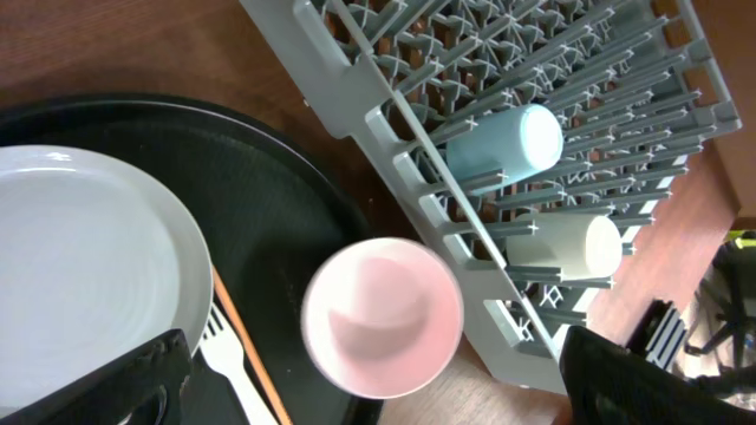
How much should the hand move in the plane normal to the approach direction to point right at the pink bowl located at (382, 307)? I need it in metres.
right by 0.003 / down by 0.130

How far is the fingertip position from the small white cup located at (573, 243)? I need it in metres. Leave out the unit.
0.307

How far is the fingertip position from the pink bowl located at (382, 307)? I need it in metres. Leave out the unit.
0.216

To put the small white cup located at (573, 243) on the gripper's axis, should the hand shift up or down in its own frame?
down

